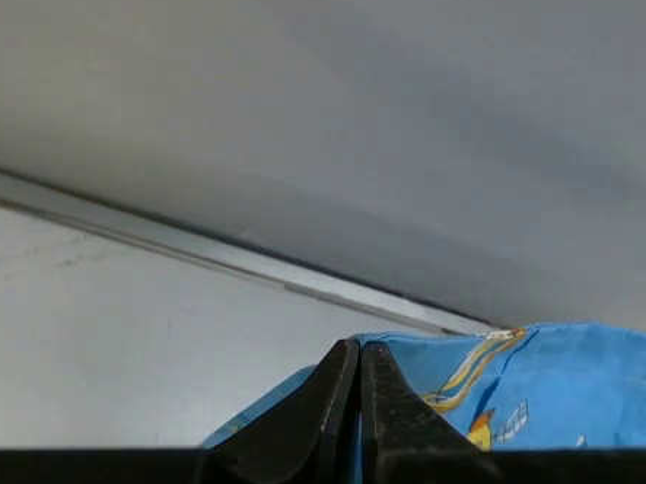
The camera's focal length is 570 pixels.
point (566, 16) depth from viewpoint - 31 cm
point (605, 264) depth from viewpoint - 54 cm
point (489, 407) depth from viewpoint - 24 cm
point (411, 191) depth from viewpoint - 48 cm
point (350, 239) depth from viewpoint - 56 cm
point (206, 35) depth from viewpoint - 37 cm
